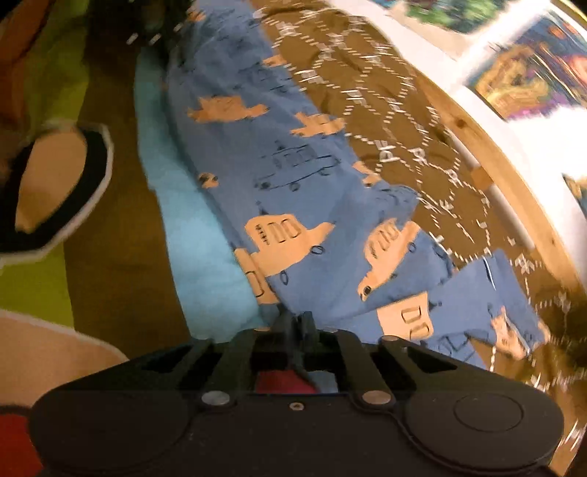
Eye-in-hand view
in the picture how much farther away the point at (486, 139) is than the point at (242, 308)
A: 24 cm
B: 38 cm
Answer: A
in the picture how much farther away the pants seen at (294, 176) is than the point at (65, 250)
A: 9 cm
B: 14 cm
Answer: B
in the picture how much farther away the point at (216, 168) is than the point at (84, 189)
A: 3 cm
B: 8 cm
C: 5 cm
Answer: B
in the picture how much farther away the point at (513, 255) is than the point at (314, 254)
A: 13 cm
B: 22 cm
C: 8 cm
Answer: A
